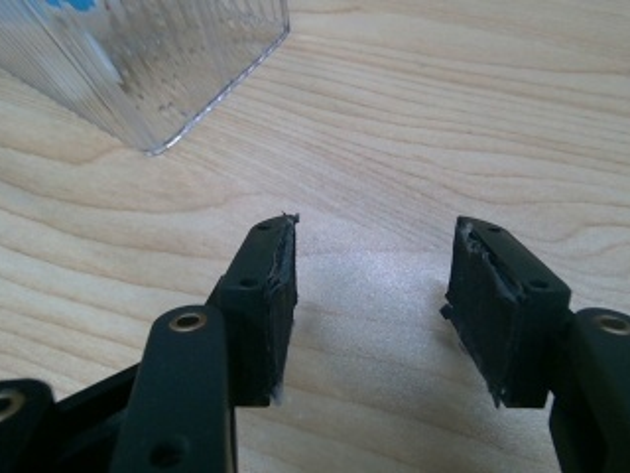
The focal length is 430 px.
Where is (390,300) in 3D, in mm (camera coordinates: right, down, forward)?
(21, 17, 115)

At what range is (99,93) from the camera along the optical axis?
0.412ft

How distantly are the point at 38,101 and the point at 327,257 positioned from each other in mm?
133

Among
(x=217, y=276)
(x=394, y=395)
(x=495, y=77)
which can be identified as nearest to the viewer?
(x=394, y=395)

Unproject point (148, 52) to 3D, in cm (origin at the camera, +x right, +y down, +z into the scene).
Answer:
(-4.7, -5.2, 12.4)

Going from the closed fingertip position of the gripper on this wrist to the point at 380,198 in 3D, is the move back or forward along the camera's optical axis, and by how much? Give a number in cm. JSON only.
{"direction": "forward", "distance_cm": 1.9}

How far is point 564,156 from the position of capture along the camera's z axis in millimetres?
129

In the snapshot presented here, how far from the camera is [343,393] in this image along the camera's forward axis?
0.346 ft

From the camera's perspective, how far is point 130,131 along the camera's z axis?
0.139m

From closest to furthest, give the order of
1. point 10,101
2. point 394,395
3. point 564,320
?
point 564,320 → point 394,395 → point 10,101

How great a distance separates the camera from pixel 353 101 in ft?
0.494

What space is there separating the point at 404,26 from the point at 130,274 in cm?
13.5

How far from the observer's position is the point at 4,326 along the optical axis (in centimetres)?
12.6

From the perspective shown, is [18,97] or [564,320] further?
[18,97]

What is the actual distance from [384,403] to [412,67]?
0.116 m

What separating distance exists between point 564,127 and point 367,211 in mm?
72

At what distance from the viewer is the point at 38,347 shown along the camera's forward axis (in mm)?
122

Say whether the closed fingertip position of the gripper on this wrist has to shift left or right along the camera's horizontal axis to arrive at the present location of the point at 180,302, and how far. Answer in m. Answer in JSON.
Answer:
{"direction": "left", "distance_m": 0.053}

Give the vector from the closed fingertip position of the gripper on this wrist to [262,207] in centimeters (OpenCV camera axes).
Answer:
(-3.1, -1.5, 2.2)

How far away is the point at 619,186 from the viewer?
122 mm

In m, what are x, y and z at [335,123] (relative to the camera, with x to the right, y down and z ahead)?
(0.007, -0.039, 0.147)

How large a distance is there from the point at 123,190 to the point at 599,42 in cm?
17.7

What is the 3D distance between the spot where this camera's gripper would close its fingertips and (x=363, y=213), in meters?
0.022

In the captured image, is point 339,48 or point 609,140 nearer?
point 609,140

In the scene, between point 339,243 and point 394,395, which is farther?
point 339,243

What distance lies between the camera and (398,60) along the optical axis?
6.21 inches

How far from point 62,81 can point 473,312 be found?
139 millimetres
